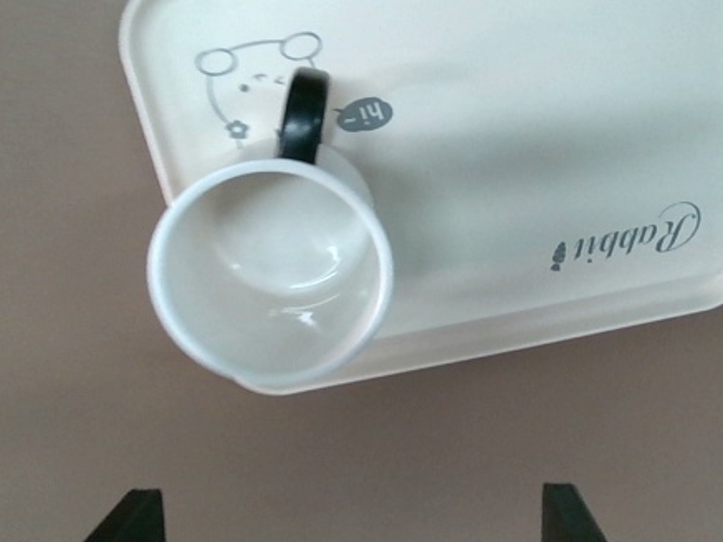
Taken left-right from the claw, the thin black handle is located 24 millimeters to the left.
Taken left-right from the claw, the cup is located 58 millimeters to the left.
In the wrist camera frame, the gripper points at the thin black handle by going up.
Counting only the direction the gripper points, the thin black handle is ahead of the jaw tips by 97 millimeters.
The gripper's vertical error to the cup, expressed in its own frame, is 42 millimeters up.
